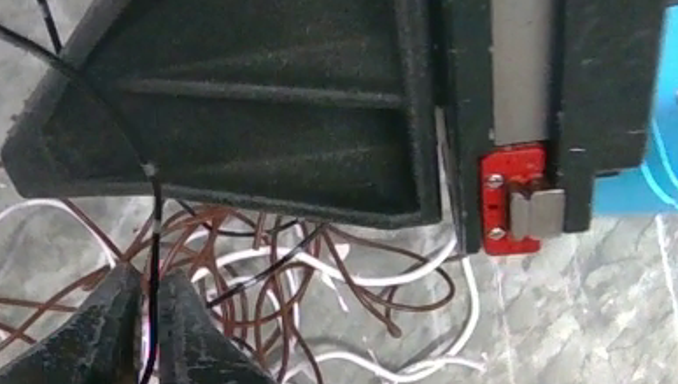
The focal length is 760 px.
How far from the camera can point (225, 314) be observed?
26.9 centimetres

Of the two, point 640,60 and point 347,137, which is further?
point 347,137

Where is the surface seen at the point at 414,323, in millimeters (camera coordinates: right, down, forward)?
(27, 50, 298)

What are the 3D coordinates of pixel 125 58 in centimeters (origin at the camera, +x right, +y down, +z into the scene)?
(-3.4, -2.2, 11.9)

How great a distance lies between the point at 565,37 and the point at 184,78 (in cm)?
5.7

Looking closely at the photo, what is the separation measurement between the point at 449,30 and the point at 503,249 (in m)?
0.037

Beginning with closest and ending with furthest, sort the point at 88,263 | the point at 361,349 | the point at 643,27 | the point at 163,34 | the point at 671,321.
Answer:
the point at 643,27, the point at 163,34, the point at 88,263, the point at 361,349, the point at 671,321

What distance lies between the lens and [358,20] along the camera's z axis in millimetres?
112

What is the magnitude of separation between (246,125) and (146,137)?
18 millimetres

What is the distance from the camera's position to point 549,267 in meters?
0.321

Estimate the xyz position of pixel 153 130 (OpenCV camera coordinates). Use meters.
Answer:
(-0.032, -0.011, 0.128)

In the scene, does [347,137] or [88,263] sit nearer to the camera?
[347,137]

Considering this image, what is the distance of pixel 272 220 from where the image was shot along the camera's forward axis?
0.278 metres

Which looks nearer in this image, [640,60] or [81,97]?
[640,60]

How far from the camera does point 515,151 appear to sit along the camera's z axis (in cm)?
10.3

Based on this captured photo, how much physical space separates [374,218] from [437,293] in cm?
18.5

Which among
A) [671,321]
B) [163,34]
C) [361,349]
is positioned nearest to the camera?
[163,34]

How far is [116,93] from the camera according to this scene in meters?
0.123

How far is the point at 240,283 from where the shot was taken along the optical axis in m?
0.271

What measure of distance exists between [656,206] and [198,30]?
215mm

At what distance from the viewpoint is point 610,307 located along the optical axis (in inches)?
13.02

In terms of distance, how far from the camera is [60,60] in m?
0.120
